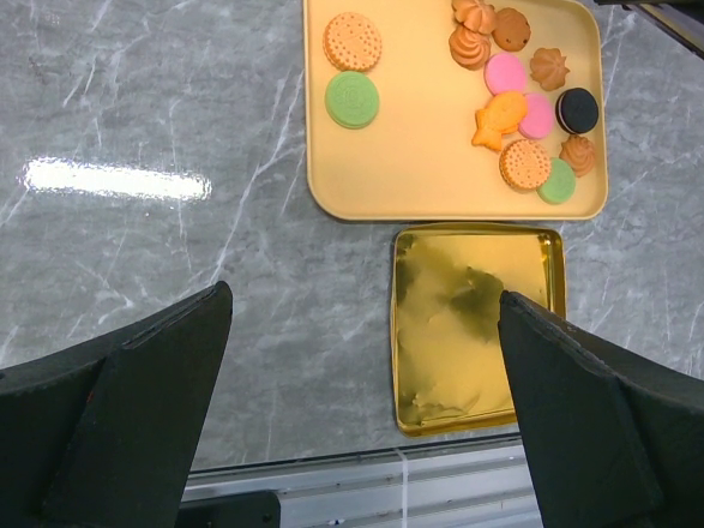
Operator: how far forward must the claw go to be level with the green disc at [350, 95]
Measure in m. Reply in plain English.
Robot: The along-axis distance from the fingertips to the green disc at [350, 95] works out to 0.250 m.
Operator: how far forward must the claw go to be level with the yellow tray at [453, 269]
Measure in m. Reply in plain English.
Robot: The along-axis distance from the fingertips to the yellow tray at [453, 269] works out to 0.165 m.
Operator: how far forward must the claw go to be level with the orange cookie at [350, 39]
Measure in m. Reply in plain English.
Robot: The along-axis distance from the fingertips to the orange cookie at [350, 39] works out to 0.284 m.
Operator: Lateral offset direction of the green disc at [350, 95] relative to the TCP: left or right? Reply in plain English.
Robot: With the gripper as reference, the green disc at [350, 95] sits to the left.
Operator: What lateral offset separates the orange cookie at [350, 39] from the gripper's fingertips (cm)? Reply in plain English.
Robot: The horizontal offset in the image from the tool tip to the orange cookie at [350, 39] is 2.3 cm to the left.
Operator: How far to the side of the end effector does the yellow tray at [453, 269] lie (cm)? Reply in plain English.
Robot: The left-right offset of the yellow tray at [453, 269] with respect to the end effector is 6.7 cm to the right.
